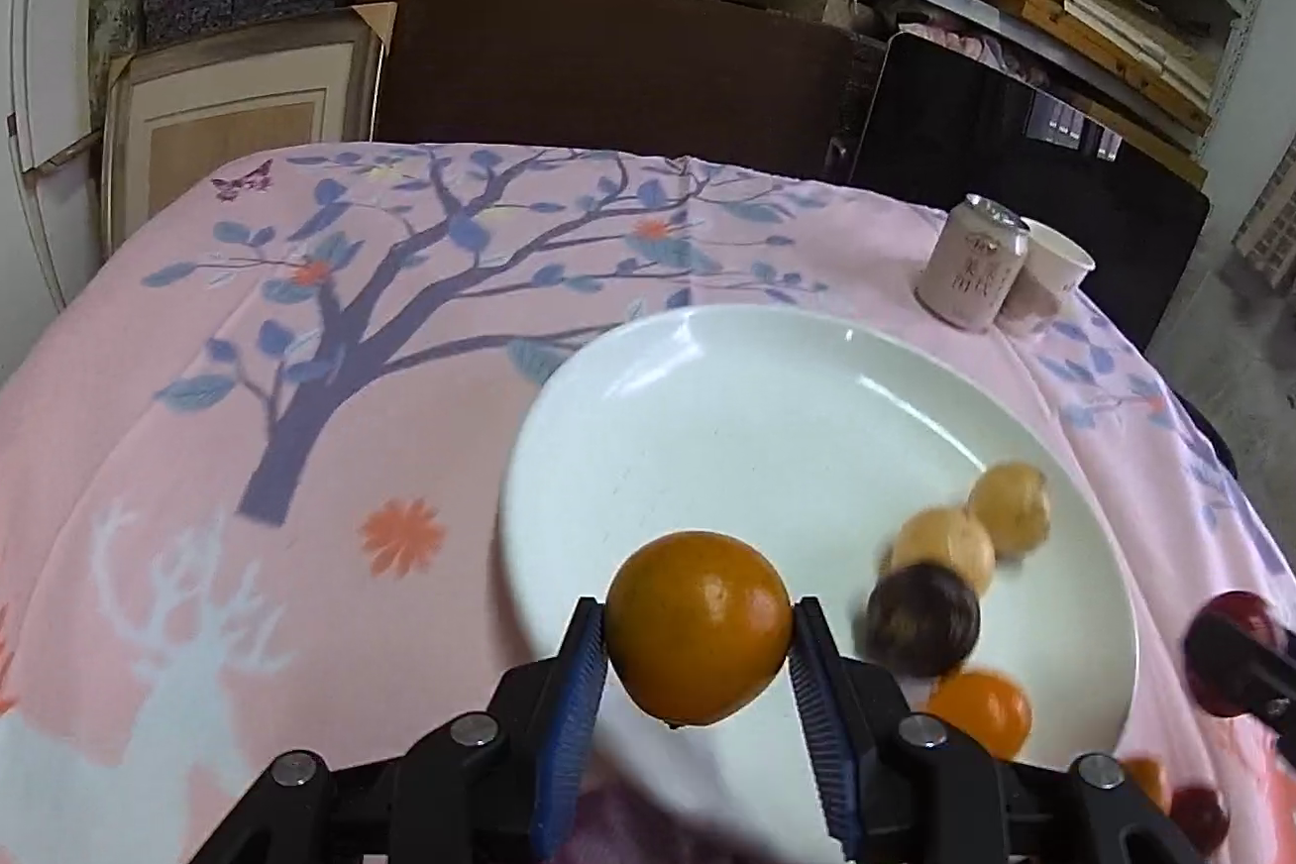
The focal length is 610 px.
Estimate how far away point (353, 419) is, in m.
0.231
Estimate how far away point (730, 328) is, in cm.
28.4
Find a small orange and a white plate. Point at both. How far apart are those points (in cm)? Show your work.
Small orange: at (696, 607), depth ≈ 10.4 cm
White plate: at (801, 433), depth ≈ 27.7 cm
Offset in the image plane ≈ 6.3 cm
Depth offset = 27.7 - 10.4 = 17.3 cm
Total distance = √(offset in the image plane² + depth offset²) = √(6.3² + 17.3²) = 18.4 cm
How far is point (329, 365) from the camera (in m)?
0.250
